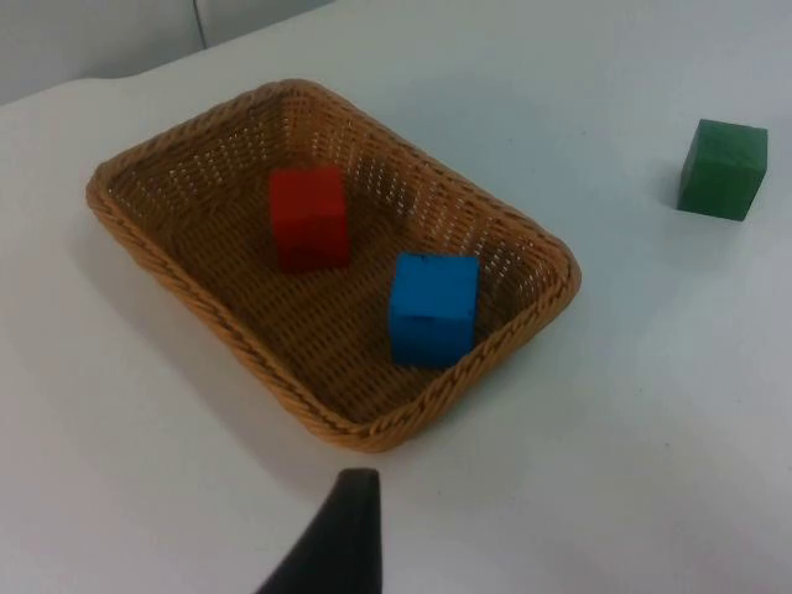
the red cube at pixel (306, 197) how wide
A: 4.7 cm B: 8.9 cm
A
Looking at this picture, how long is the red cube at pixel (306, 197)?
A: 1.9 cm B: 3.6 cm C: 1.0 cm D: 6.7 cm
D
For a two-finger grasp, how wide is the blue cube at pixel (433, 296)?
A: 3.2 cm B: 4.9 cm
B
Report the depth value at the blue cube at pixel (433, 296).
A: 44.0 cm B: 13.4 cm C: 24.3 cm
A
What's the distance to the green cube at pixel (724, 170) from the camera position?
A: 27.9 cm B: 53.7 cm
B
